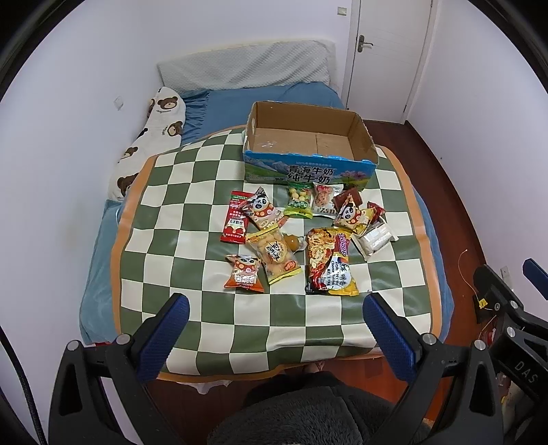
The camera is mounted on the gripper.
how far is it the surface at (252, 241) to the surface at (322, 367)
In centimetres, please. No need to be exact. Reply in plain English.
The surface at (252, 241) and the surface at (322, 367) sit about 89 centimetres from each other.
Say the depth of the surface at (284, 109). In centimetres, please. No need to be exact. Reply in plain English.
From the viewpoint of this photo, the surface at (284, 109) is 58 centimetres away.
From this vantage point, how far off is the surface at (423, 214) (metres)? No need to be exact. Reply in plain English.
From the lens, the surface at (423, 214) is about 0.50 metres away.
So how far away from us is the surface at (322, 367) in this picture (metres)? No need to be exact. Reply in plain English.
The surface at (322, 367) has a depth from the camera of 0.91 metres.
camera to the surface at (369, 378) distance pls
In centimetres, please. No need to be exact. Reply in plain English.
Looking through the camera, the surface at (369, 378) is about 84 centimetres away.
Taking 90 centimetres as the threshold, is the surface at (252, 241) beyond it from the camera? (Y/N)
N
